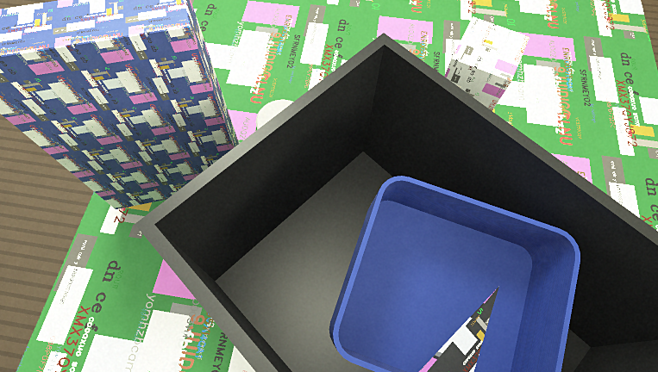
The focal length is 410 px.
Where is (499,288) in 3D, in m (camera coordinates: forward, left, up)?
(0.421, -0.172, -0.103)

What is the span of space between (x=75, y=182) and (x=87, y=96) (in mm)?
1115

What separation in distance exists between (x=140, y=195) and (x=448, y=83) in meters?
0.415

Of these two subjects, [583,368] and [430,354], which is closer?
[430,354]

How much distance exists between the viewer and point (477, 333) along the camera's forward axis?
40.5cm

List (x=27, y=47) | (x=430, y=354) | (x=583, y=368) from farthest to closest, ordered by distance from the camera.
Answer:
(x=583, y=368), (x=430, y=354), (x=27, y=47)

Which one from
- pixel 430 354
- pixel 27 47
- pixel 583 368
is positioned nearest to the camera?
pixel 27 47

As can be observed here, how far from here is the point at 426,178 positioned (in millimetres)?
530

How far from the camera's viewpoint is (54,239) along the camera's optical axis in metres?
1.222

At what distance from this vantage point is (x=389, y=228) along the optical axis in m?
0.433

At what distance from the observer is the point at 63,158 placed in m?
0.436

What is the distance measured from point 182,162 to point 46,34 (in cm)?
20.7

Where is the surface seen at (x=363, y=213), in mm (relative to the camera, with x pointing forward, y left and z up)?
(571, -48, -39)

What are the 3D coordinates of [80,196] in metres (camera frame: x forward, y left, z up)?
(1.283, 0.786, -0.034)

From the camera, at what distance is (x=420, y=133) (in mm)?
474

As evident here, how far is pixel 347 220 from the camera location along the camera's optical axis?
567 millimetres

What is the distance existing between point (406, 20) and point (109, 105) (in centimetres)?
53.8

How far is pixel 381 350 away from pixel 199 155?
301 millimetres

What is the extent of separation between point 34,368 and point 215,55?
1.670ft

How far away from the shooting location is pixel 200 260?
0.448 m

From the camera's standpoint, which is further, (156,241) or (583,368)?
(583,368)

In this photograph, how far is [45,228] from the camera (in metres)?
1.236
